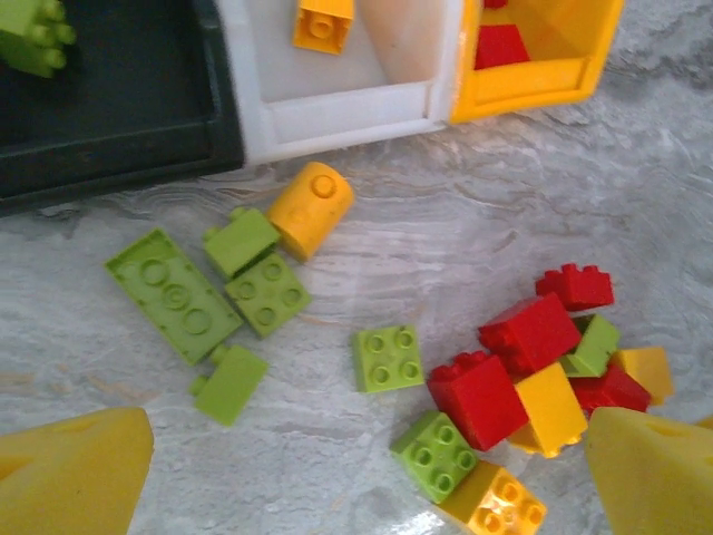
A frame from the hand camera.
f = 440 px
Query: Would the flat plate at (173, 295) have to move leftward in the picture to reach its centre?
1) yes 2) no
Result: 2
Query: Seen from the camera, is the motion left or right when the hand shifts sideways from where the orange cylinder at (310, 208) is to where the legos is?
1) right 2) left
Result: 1
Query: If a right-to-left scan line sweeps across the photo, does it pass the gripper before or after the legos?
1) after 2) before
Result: 1
